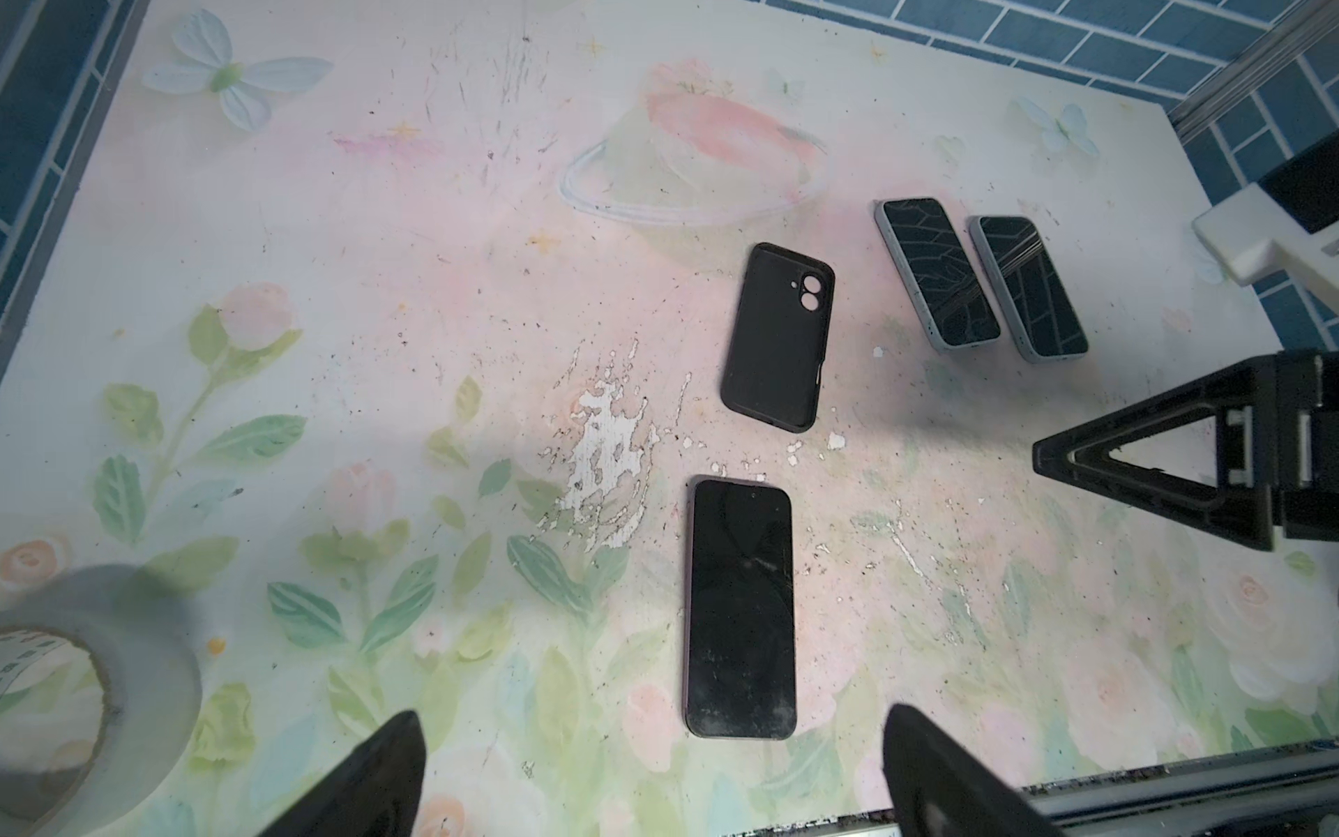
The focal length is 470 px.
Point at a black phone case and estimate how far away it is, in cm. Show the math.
Location: (778, 344)
Edges: (734, 327), (825, 347)
Span in pixels = sqrt((825 - 734)^2 + (347 - 327)^2) = 93 px
True span: about 7.7 cm
Distance from the camera = focal length * true span / span in pixels = 470 * 7.7 / 93 = 38.9 cm
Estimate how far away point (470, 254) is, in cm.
34.4
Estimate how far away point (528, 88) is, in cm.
40.5
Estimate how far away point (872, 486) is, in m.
0.356
